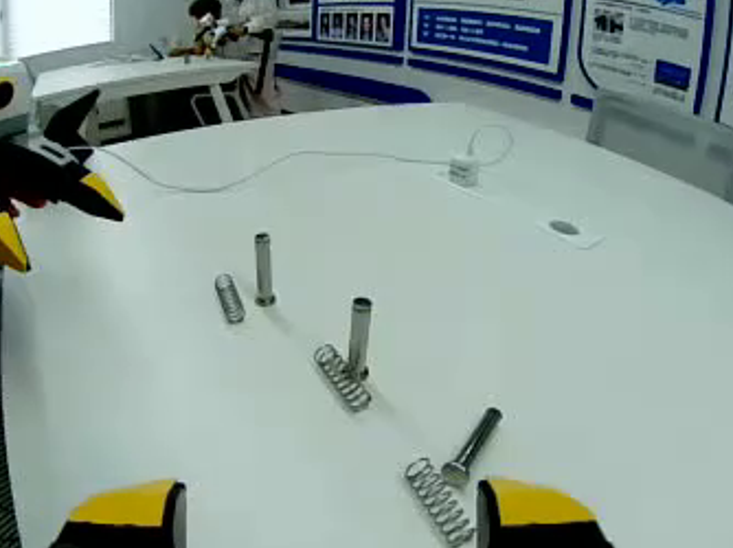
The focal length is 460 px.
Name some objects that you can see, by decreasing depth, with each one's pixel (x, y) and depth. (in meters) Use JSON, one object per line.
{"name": "white desk", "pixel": [115, 80], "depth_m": 1.939}
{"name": "white power adapter", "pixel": [464, 167], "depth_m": 0.611}
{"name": "metal spring", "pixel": [227, 292], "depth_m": 0.369}
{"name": "metal spring", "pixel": [330, 362], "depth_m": 0.308}
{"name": "metal pin", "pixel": [361, 307], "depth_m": 0.272}
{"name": "metal pin", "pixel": [455, 472], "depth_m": 0.224}
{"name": "metal spring", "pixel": [437, 500], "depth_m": 0.217}

